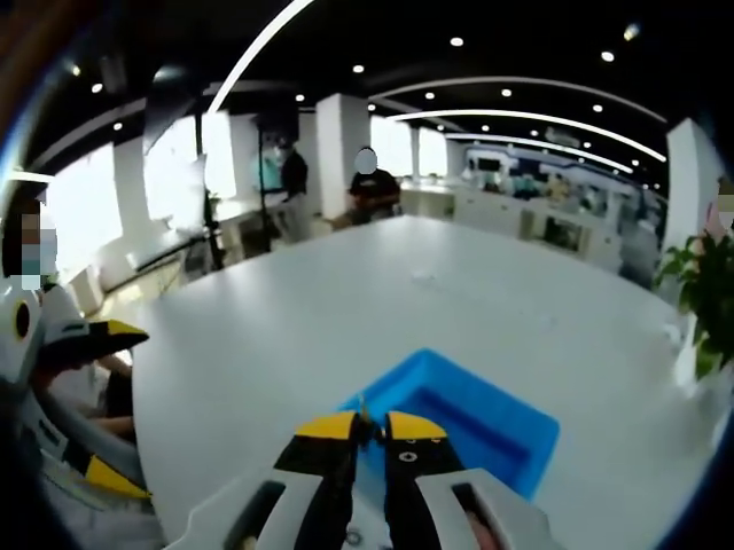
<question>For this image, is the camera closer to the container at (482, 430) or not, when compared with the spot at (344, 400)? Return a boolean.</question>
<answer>True</answer>
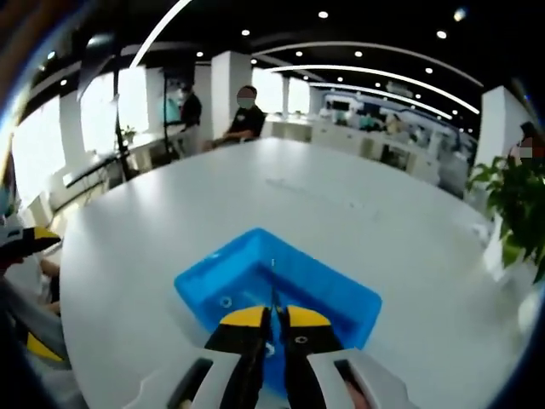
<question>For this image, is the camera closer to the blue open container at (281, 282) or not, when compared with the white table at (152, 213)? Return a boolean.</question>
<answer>True</answer>
